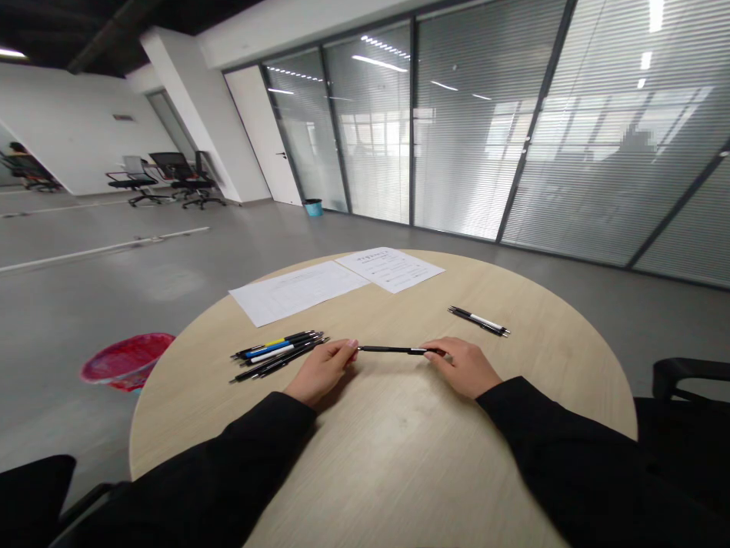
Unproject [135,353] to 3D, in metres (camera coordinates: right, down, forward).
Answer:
(-1.024, 0.482, 1.305)

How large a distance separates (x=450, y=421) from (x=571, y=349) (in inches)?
11.48

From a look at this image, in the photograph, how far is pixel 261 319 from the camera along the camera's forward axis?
580mm

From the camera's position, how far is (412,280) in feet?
2.218

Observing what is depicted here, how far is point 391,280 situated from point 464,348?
376mm

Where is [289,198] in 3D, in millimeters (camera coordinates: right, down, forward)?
(-1336, -1825, 4813)

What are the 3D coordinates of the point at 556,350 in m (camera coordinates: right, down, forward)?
(0.357, 0.190, 0.406)

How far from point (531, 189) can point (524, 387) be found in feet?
13.659

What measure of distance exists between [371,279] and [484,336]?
0.357 meters

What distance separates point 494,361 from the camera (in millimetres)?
405

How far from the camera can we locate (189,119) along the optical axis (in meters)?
4.276

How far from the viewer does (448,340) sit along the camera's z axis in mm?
365

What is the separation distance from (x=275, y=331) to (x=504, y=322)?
0.485m

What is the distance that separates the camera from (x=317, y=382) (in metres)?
0.345

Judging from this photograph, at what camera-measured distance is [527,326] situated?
46.6cm

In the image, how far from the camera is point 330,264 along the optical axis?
0.818 m

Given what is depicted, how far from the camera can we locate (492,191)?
4.822 metres
